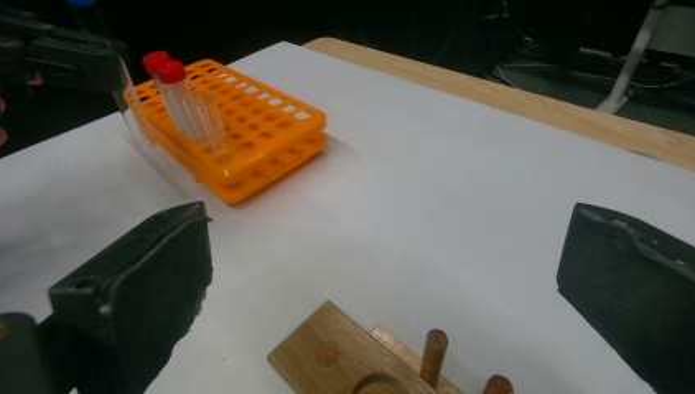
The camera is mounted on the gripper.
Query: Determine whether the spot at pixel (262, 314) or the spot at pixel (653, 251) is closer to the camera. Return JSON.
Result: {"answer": "spot at pixel (653, 251)"}
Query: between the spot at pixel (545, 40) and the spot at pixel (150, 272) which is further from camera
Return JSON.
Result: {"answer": "spot at pixel (545, 40)"}
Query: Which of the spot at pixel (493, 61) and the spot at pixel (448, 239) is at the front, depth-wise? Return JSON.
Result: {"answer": "spot at pixel (448, 239)"}
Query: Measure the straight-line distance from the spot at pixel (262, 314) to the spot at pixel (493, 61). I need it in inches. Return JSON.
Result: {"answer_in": 75.5}
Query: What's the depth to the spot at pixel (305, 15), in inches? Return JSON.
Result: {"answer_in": 58.0}
